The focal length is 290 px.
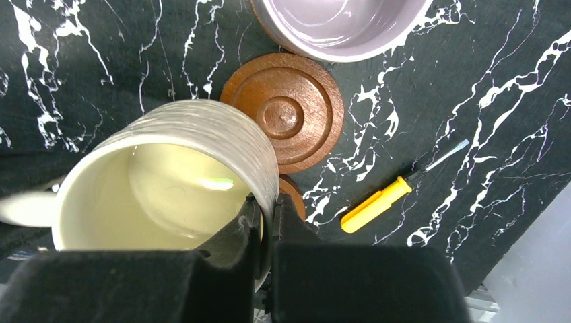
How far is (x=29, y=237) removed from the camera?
128 millimetres

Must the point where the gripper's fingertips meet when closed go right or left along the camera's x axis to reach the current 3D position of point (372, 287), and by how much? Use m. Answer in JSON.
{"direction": "right", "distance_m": 0.017}

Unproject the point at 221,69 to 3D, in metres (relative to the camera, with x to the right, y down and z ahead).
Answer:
(-0.054, -0.079, 0.243)

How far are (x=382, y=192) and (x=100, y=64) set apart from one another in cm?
28.2

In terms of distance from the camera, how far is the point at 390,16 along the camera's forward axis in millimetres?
168

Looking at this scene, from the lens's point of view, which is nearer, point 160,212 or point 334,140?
point 160,212

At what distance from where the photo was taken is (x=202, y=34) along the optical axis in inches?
9.07

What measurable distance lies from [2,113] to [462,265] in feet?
1.681

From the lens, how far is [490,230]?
0.338 metres

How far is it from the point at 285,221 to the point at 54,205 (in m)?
0.091

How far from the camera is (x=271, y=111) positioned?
255 millimetres

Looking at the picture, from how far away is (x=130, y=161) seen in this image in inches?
6.26

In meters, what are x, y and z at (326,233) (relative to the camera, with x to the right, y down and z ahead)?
(0.046, 0.079, 0.331)

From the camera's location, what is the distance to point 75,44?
0.230 metres

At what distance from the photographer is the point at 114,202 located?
15.0 cm

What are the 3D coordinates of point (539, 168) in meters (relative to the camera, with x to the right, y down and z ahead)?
(0.264, 0.004, 0.301)

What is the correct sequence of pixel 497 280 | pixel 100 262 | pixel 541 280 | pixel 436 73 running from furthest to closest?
pixel 497 280 > pixel 541 280 > pixel 436 73 > pixel 100 262

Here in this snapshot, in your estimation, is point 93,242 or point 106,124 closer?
point 93,242

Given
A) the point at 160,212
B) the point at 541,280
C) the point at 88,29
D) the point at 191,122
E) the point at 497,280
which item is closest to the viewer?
the point at 191,122

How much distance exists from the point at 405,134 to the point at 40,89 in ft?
1.069

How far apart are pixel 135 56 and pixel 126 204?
13.9 cm

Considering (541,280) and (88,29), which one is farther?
(541,280)

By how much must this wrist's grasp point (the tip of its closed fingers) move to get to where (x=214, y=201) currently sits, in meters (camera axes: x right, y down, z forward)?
(-0.037, 0.006, 0.034)

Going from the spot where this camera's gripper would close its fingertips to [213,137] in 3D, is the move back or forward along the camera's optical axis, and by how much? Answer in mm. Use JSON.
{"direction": "back", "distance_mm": 30}

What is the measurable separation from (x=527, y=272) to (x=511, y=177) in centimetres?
16.0

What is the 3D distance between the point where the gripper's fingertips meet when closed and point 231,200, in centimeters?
4.2

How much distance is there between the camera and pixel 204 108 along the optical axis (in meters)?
0.137
